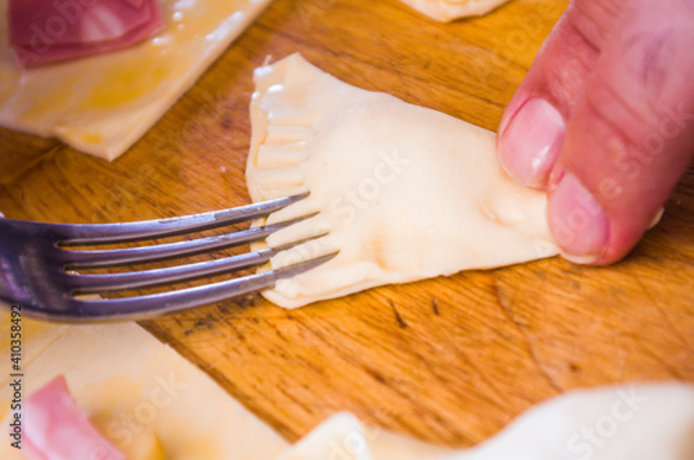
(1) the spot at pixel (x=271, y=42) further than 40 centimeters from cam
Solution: No.
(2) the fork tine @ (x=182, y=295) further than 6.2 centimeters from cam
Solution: Yes.
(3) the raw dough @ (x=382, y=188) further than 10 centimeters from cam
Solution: Yes.
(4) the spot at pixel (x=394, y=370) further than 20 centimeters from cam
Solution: No.
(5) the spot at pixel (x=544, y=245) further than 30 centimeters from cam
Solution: No.
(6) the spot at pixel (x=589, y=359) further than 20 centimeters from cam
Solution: No.
